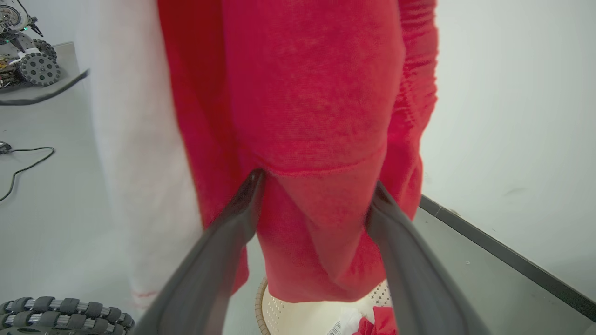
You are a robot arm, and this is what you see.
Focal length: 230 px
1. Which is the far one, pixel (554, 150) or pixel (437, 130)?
Pixel (437, 130)
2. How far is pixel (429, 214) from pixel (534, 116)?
Approximately 34.1 cm
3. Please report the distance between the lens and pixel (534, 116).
Approximately 35.9 cm
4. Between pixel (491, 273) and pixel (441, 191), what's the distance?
Approximately 23.0 cm
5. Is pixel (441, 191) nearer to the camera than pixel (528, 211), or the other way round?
Pixel (528, 211)
